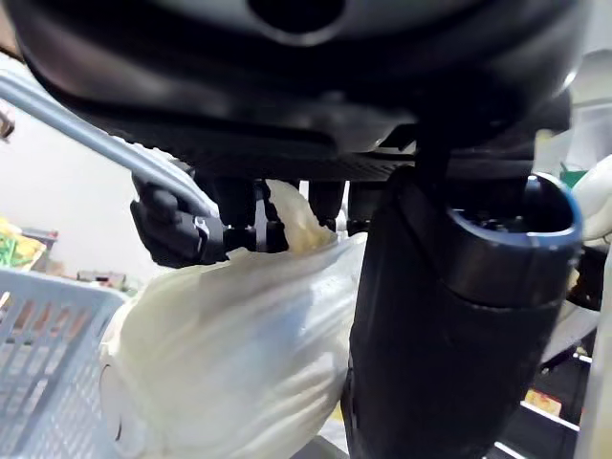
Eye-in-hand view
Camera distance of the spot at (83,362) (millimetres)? Along the camera's viewing axis, the spot at (83,362) is 275 millimetres out.
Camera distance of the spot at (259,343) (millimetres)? Along the camera's viewing axis, the spot at (259,343) is 92 millimetres out.
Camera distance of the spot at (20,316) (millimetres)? Along the camera's viewing axis, the spot at (20,316) is 252 millimetres out.
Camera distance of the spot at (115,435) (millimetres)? Along the camera's viewing axis, the spot at (115,435) is 92 millimetres out.
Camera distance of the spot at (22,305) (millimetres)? Along the camera's viewing axis, the spot at (22,305) is 251 millimetres out.
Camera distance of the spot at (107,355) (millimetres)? Along the camera's viewing axis, the spot at (107,355) is 94 millimetres out.
